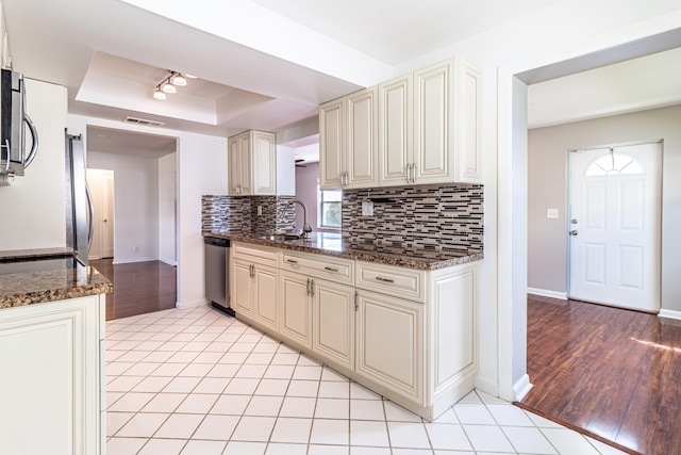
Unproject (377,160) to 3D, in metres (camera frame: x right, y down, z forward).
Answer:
(0.26, -0.48, 2.47)

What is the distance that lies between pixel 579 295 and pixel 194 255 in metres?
4.93

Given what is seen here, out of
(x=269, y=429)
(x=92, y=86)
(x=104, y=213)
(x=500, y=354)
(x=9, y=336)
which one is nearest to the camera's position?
(x=9, y=336)

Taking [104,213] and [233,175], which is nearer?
[233,175]

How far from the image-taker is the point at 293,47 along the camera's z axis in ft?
6.95

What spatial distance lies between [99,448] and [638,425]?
8.53 ft

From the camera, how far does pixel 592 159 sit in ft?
14.2

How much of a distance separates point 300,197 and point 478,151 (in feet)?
22.2

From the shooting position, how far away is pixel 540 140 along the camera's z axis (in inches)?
183

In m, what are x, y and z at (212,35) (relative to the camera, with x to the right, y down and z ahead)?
(-0.68, -1.01, 1.82)

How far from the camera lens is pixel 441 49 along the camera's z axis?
245 centimetres

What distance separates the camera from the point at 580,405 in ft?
6.79

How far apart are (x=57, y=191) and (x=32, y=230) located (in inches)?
12.8

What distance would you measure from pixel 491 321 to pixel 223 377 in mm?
1844

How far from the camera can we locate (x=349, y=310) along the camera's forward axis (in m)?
2.28

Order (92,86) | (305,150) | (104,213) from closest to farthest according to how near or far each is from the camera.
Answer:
(92,86)
(305,150)
(104,213)

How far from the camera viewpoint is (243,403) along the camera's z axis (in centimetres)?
208

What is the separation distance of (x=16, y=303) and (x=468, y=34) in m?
2.68

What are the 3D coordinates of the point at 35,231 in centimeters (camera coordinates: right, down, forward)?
(-221, 3, 249)

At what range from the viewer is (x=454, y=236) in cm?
239

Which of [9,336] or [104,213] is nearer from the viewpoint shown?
[9,336]

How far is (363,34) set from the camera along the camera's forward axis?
2.28 meters

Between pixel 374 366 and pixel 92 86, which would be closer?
pixel 374 366
